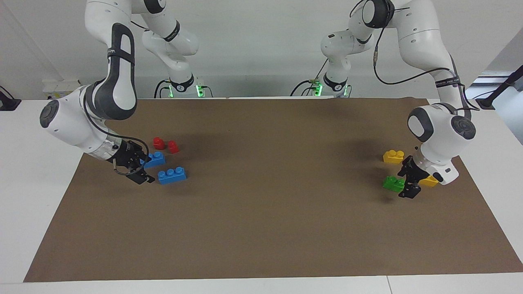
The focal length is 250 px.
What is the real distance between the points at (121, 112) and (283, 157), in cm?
62.4
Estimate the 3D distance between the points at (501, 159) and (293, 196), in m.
0.925
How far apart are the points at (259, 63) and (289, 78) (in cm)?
27.4
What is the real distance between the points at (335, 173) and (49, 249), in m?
1.036
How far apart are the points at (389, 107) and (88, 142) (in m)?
1.229
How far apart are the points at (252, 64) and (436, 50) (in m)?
1.284
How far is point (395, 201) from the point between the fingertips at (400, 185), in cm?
6.1
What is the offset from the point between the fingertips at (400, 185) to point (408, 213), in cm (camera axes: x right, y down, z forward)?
1.6, 9.6, -2.4
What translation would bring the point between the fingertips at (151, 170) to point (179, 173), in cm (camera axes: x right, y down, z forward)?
6.8, 2.0, 8.5
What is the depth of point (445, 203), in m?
0.944
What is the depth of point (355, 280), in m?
0.781
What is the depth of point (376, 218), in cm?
89.9
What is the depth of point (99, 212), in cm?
89.7
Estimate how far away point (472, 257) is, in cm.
83.6
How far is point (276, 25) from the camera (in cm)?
158.9
